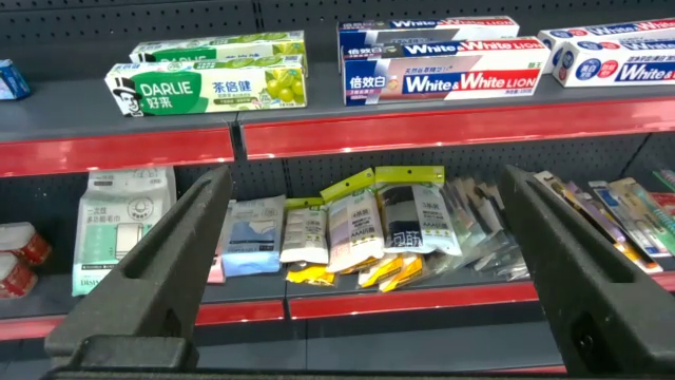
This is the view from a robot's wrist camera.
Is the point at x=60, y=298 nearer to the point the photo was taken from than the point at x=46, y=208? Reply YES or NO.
YES
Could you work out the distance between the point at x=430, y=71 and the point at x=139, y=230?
about 0.634 metres
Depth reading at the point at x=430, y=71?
about 0.377 metres
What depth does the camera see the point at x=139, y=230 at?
about 0.702 metres
